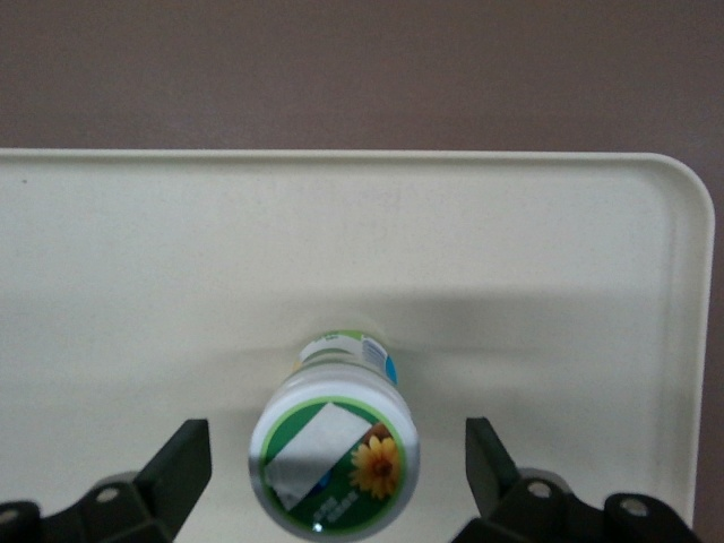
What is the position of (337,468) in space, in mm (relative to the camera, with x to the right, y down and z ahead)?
(-9, 59, 130)

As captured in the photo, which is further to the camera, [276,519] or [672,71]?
[672,71]

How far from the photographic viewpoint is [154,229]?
0.21 metres

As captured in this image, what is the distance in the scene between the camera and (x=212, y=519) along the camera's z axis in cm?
22.3

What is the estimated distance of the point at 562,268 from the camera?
0.708ft

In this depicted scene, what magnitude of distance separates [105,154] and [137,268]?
5.5 cm

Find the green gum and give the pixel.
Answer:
(335, 462)

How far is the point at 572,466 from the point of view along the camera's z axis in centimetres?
22.4

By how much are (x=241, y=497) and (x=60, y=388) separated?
4.18 inches

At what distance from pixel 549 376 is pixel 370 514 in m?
0.13

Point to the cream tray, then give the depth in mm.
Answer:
(339, 250), 214 mm

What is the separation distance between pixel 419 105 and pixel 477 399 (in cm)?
14.9

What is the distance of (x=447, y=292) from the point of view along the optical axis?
21.6 centimetres

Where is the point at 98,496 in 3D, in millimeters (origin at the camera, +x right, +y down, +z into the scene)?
(-58, 49, 94)

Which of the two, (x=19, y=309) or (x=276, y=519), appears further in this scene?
(x=19, y=309)

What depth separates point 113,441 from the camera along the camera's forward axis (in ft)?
0.72

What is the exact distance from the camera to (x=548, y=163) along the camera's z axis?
0.21 meters

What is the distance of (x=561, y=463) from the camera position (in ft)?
0.73
